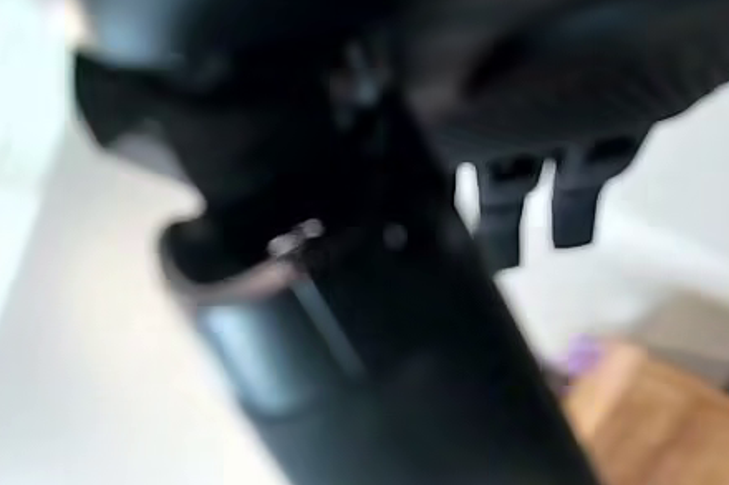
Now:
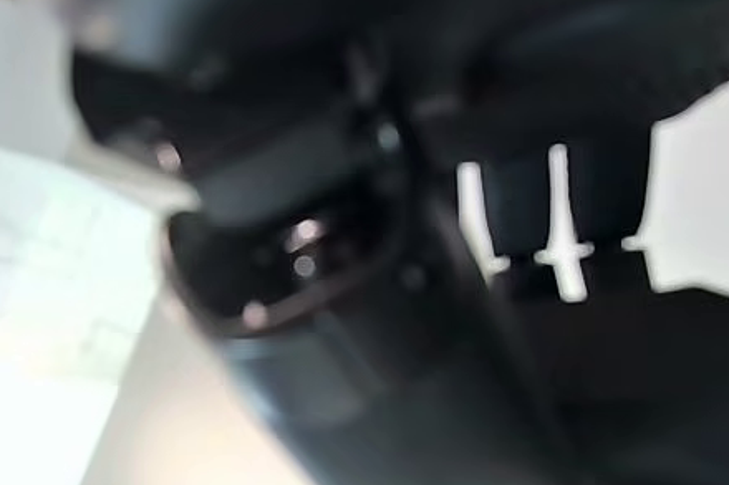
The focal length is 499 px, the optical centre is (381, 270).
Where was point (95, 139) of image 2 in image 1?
on the gripper
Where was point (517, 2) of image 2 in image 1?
on the gripper
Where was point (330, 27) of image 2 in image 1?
on the gripper
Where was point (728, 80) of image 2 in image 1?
on the gripper
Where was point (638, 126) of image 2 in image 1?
on the gripper
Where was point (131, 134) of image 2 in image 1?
on the gripper
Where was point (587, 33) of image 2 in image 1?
on the gripper
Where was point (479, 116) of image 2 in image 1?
on the gripper
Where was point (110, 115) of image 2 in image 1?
on the gripper
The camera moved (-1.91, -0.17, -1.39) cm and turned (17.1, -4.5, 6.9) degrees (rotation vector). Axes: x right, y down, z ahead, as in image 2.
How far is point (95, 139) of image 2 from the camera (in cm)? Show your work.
Same point in image 1: it moves with the camera, so can't triangulate
Estimated depth ≈ 6.0 cm
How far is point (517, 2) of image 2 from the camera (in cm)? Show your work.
Same point in image 1: it moves with the camera, so can't triangulate
Estimated depth ≈ 5.5 cm
